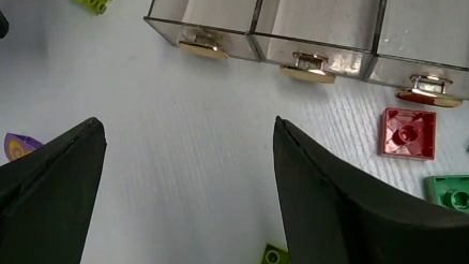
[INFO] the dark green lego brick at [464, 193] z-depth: 10.6 inches
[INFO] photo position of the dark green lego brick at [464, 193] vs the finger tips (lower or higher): Lower
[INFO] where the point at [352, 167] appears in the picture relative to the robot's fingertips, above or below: Below
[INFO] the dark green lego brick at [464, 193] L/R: Right
